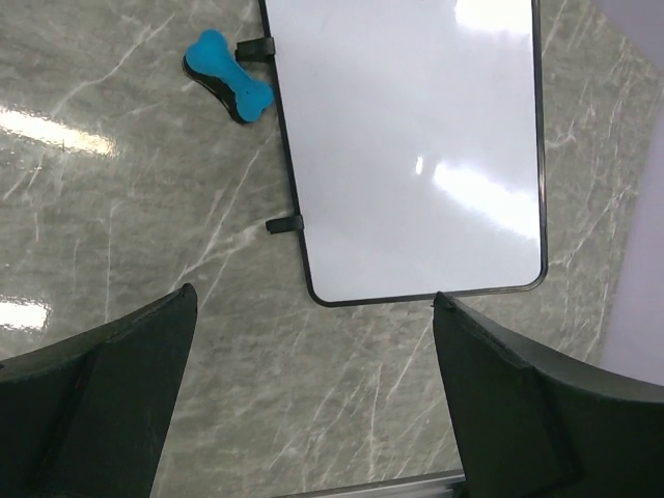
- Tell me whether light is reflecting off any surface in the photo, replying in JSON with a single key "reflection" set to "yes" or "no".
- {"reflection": "yes"}
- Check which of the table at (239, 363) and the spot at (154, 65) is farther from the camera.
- My answer is the table at (239, 363).
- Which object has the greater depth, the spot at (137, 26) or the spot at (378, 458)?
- The spot at (378, 458) is deeper.
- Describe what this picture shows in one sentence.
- A white board with a dark edge and two dark tabs lies on a grey marble-patterned surface beside a small blue and black object, with two dark gripper fingers in the foreground.
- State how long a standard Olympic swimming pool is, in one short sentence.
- A standard Olympic swimming pool is 50 metres long.
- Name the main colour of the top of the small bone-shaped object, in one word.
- Blue
